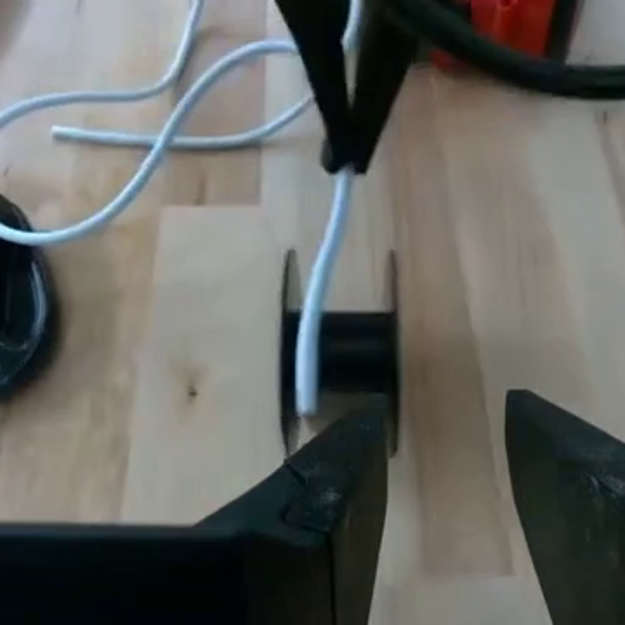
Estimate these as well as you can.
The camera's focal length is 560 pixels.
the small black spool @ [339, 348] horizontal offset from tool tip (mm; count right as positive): -26
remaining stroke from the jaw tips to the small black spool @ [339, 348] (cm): 7
